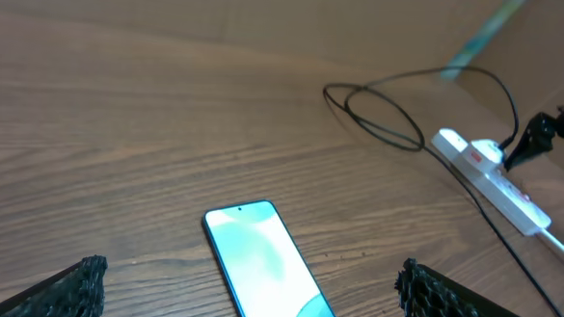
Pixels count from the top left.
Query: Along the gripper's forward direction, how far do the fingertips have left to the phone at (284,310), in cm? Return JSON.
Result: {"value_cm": 10.0}
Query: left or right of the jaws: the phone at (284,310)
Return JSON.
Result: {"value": "right"}
